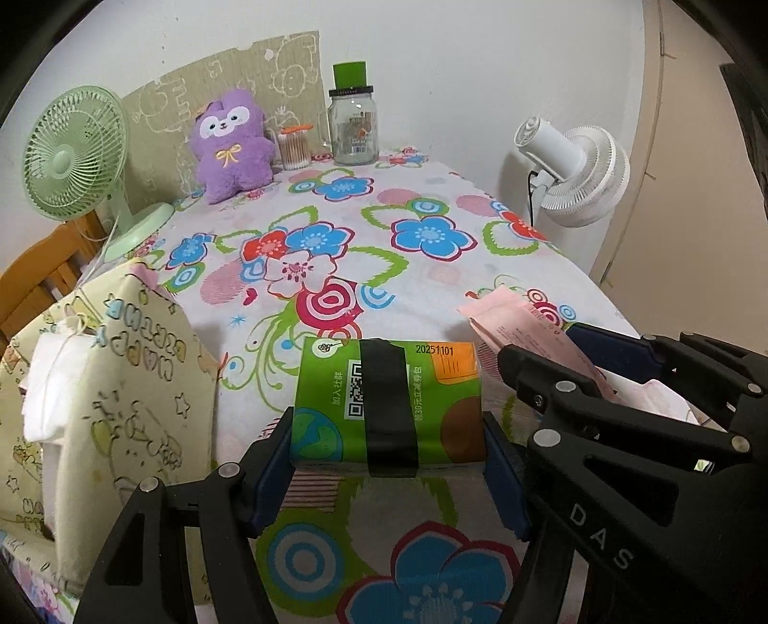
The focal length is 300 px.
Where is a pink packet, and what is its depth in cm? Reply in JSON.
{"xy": [508, 316], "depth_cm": 14.1}
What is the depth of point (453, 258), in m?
0.25
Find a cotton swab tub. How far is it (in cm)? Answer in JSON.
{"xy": [295, 149], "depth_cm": 42.6}
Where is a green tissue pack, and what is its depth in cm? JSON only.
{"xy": [384, 403], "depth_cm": 10.5}
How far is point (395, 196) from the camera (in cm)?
33.8
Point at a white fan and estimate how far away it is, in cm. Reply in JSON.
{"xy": [570, 177], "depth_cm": 50.3}
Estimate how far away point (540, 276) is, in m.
0.23
